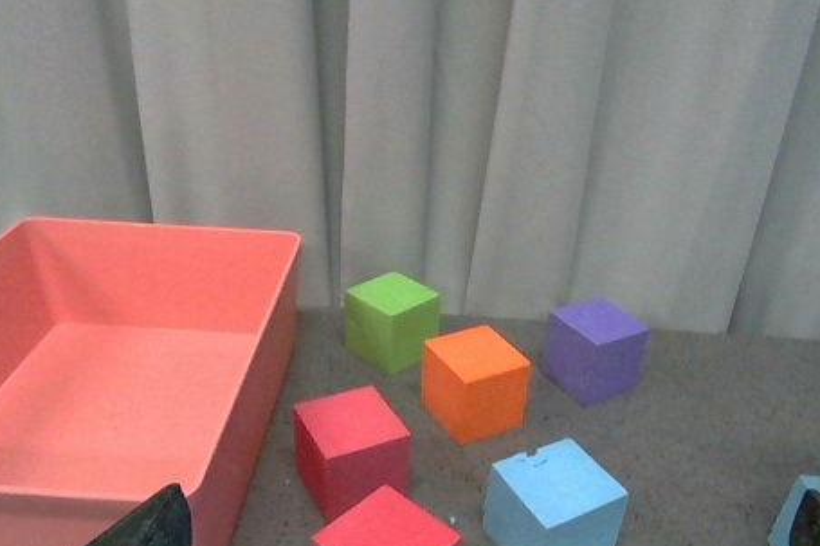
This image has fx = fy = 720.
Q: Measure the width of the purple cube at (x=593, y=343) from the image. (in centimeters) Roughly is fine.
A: Something like 8 cm.
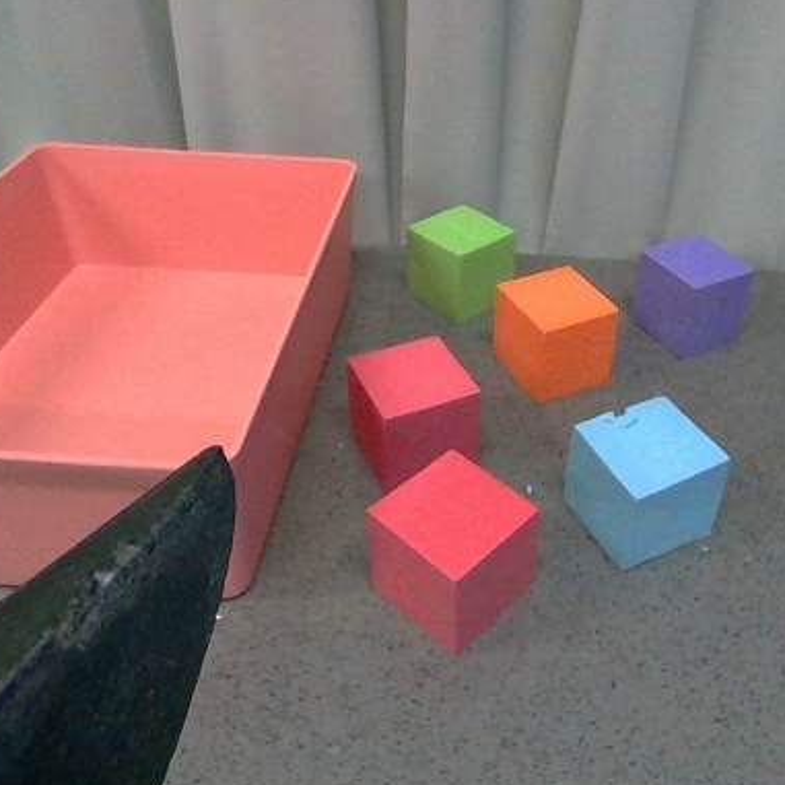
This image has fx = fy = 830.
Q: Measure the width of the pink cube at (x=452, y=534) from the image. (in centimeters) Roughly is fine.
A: Something like 8 cm.
